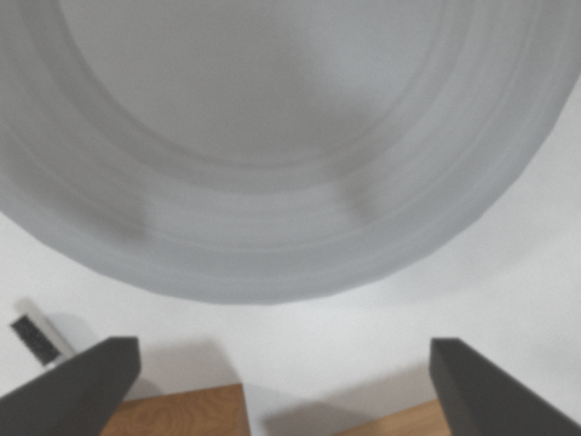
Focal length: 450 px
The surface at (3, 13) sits 143 mm from the camera.
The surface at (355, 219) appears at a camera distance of 155 mm.
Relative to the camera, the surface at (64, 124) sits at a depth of 150 mm.
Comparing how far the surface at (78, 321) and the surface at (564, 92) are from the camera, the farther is the surface at (78, 321).
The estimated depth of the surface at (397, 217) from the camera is 153 mm.
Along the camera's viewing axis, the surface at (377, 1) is 150 mm out.
